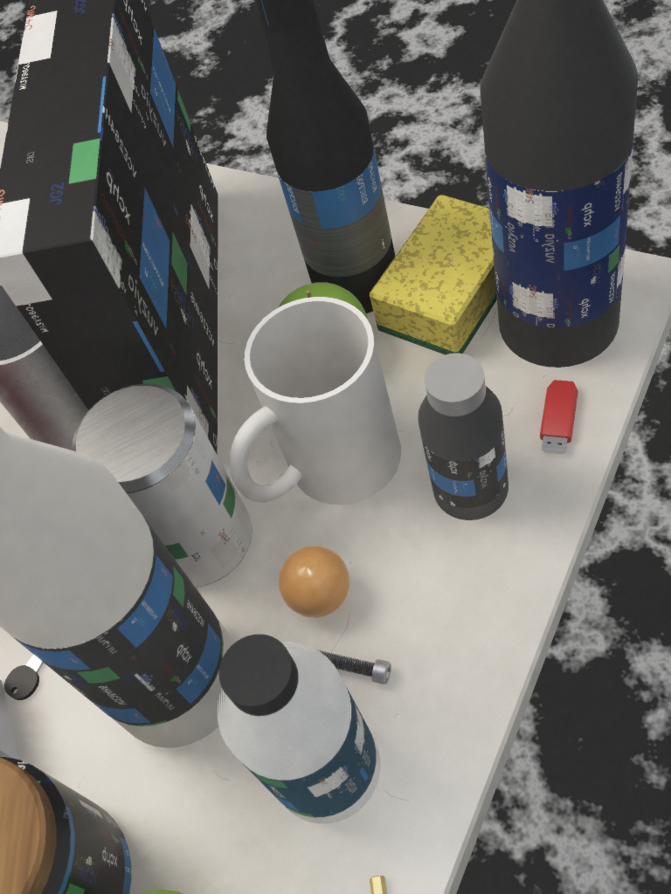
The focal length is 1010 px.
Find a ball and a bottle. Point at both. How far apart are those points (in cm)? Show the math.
Ball: pixel (314, 581), depth ≈ 54.5 cm
Bottle: pixel (324, 154), depth ≈ 56.9 cm
Difference in the image plane ≈ 23.7 cm
Depth difference = 56.9 − 54.5 = 2.4 cm
Total distance = √(difference in the image plane² + depth difference²) = √(23.7² + 2.4²) = 23.8 cm
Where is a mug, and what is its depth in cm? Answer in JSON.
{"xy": [328, 428], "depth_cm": 54.0}
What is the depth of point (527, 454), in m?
0.605
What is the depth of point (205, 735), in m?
0.548
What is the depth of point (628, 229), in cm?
152.3
